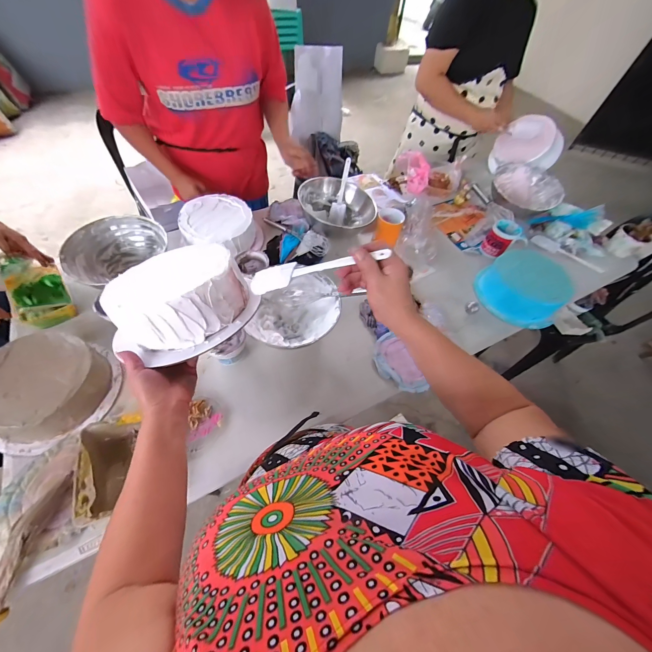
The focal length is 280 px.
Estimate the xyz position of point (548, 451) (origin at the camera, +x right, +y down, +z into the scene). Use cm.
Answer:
(19.9, 11.3, 25.3)

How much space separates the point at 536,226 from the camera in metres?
1.003

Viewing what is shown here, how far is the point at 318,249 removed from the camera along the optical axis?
845 millimetres

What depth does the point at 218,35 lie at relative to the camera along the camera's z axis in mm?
687

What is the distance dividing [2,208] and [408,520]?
8.789 ft

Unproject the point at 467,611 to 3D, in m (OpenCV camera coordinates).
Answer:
(0.077, 0.155, 0.154)

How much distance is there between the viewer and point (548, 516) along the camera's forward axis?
189 millimetres

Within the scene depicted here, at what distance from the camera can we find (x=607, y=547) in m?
0.166

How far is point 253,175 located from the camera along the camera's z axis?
3.343 feet

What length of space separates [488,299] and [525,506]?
0.729 metres

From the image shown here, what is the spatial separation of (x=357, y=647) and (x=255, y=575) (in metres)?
0.079

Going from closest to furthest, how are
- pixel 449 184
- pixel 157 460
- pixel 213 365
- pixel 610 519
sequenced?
pixel 610 519 → pixel 157 460 → pixel 213 365 → pixel 449 184

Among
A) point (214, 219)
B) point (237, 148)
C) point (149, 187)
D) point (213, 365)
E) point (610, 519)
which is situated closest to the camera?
point (610, 519)

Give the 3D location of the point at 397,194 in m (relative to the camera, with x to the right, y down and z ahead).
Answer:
(0.265, -0.486, 1.048)

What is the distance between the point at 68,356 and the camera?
0.562m

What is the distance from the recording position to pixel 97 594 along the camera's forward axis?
260 mm

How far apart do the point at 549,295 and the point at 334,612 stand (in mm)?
832

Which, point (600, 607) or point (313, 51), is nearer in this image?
point (600, 607)

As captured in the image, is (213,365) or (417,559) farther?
(213,365)

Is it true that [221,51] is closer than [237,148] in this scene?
Yes

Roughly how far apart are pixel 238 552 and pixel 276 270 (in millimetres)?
344

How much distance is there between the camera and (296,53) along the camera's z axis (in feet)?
4.327

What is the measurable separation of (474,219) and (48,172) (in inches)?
103.12
